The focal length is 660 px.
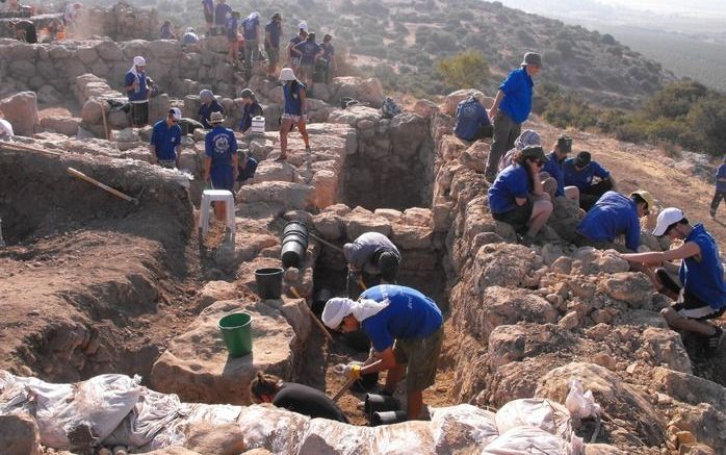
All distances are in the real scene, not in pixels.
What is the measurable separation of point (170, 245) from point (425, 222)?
3.80 metres

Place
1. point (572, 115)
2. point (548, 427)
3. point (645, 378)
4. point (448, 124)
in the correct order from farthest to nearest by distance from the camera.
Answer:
point (572, 115)
point (448, 124)
point (645, 378)
point (548, 427)

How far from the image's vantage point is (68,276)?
660cm

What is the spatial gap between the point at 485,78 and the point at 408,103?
7.82 meters

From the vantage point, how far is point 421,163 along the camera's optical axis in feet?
46.4

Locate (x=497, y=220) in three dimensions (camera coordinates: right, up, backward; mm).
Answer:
(1508, 82, -7387)

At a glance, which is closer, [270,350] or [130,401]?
[130,401]

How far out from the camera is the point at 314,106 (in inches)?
624

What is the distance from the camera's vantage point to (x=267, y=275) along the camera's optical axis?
6.93m

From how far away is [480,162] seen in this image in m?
9.43

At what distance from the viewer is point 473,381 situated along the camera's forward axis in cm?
570

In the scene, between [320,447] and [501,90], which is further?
[501,90]

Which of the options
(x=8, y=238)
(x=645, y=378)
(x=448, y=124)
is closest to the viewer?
(x=645, y=378)

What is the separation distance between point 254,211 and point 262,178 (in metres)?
1.24

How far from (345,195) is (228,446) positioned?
9.82 m

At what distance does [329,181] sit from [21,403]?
271 inches

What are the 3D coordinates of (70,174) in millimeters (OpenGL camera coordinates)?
(-3623, 656, -8164)

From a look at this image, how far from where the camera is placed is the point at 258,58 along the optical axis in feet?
60.0

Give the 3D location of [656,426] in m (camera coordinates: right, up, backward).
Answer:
(1.82, -1.23, -4.09)

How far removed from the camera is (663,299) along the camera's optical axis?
6.22 m

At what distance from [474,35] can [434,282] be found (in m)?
50.6

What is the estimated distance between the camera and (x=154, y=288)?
7043 millimetres

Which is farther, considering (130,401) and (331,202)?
(331,202)
